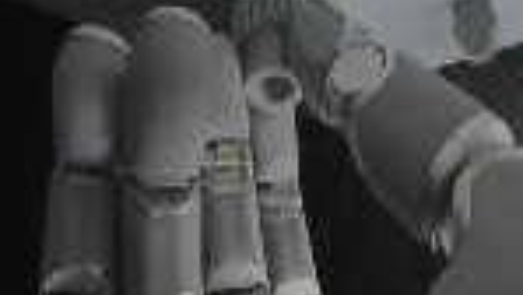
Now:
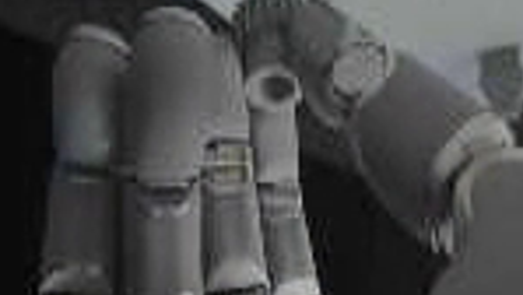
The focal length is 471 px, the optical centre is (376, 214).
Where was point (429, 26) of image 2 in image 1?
out of view
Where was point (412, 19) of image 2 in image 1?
out of view
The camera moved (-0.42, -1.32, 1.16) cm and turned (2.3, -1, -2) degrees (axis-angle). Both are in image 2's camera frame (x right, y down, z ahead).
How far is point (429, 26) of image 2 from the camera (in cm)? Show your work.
Same point in image 1: out of view, so can't triangulate
Depth by eye: about 18.3 cm
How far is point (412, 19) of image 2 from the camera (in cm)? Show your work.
Same point in image 1: out of view, so can't triangulate
Depth by eye: about 17.7 cm
